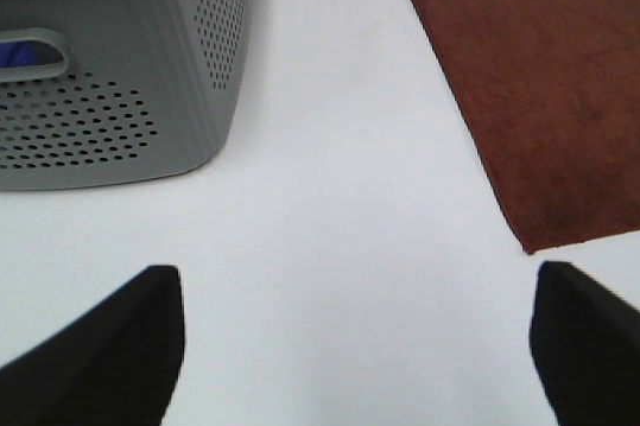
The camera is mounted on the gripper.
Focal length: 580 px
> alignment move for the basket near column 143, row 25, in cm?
Left: 12.1 cm, up: 1.9 cm.
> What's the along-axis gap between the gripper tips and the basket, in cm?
24.7 cm.
